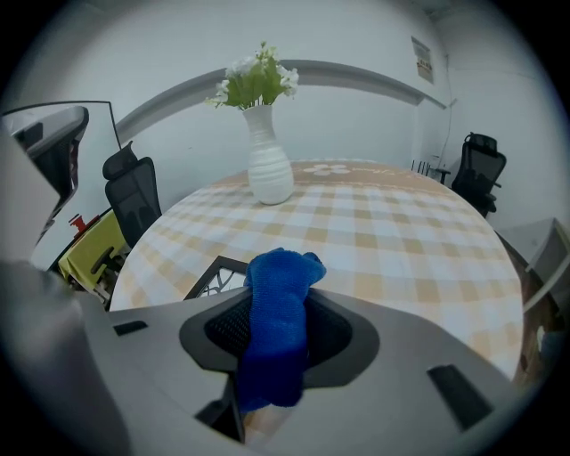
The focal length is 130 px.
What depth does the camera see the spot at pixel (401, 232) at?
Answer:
169 mm.
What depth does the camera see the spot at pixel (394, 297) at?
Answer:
104 mm.
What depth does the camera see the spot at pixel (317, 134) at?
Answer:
1070 mm.
